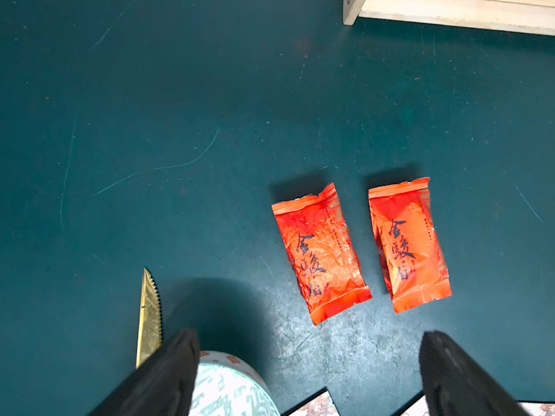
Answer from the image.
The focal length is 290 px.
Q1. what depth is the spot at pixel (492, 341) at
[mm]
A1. approx. 261 millimetres

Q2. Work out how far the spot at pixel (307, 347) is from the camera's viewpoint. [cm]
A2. approx. 25.9 centimetres

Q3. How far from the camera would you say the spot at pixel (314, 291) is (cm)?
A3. approx. 22.9 centimetres

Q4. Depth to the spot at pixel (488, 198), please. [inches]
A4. approx. 9.8 inches

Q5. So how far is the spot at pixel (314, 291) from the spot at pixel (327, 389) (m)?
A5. approx. 0.098 metres

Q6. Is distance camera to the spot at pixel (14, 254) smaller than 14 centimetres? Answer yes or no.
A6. no

